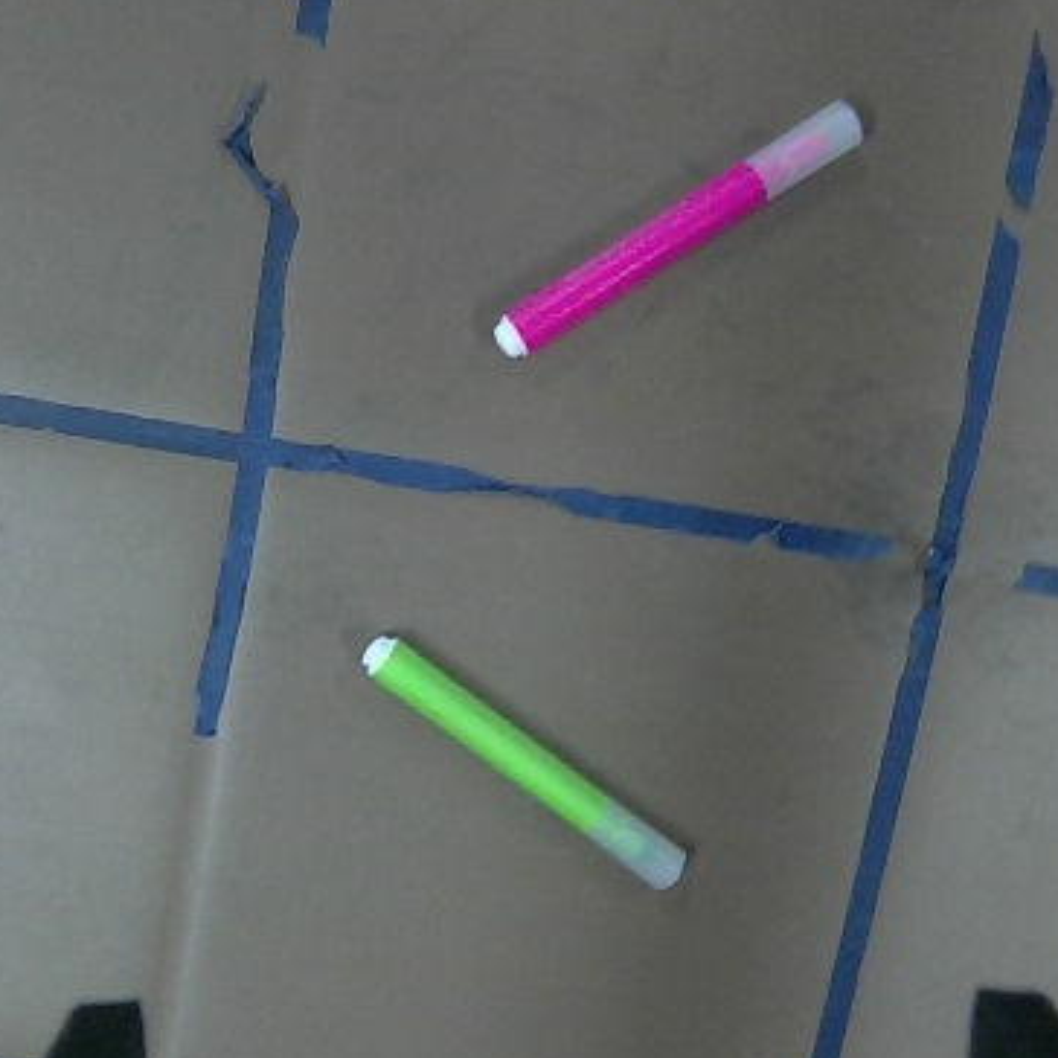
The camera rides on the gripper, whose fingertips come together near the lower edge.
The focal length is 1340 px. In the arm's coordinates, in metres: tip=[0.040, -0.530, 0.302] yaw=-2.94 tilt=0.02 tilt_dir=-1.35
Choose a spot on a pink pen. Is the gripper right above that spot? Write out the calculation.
Pink pen: pixel (829, 135)
Where the gripper would land: (489, 641)
Error right in the image ≈ 0.111 m
Error up in the image ≈ 0.165 m
Image right, in the arm's axes = (cos(yaw), sin(yaw)) = (cos(-2.94), sin(-2.94)) = (-0.980, -0.200)
Image up, in the arm's axes = (-sin(yaw), cos(yaw)) = (0.200, -0.980)
Move = error right × image right + error up × image up = 0.111 × (-0.980, -0.200) + 0.165 × (0.200, -0.980) = (-0.076, -0.184) m
Target = tip + move = (0.040, -0.530) + (-0.076, -0.184) = (-0.036, -0.714) m
Length of the move = √((-0.076)² + (-0.184)²) = 0.199 m
Lined up (within 0.02 m)? 0.199 ≥ 0.02, so no
